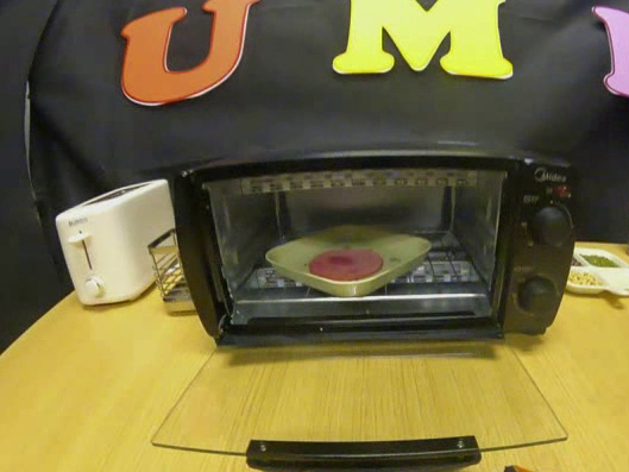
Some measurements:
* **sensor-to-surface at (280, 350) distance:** 34 centimetres
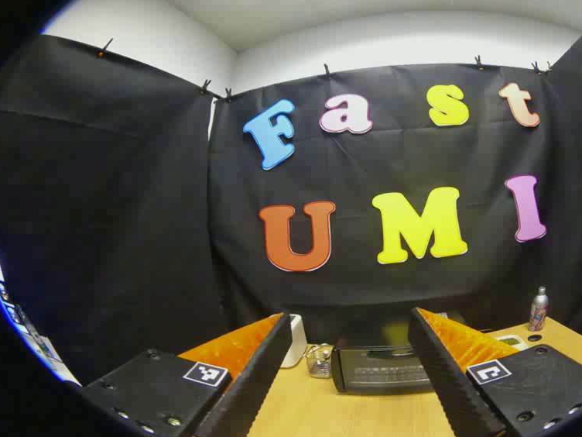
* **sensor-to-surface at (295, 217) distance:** 96 centimetres
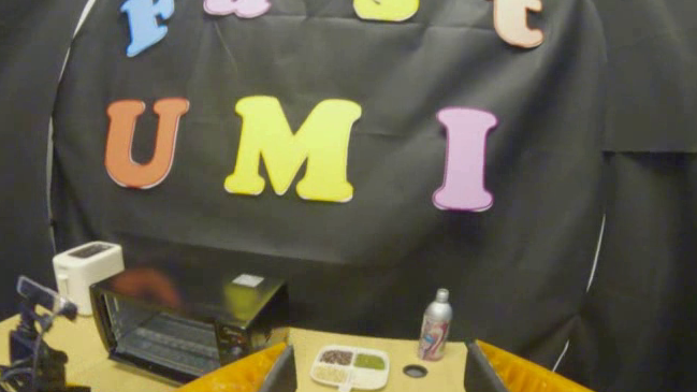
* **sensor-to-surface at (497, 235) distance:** 84 centimetres
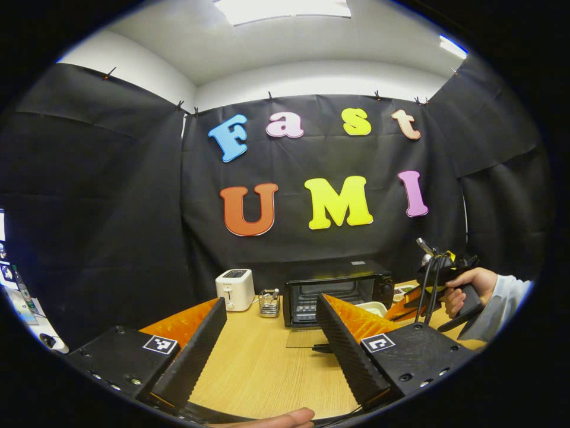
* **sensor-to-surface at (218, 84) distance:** 152 centimetres
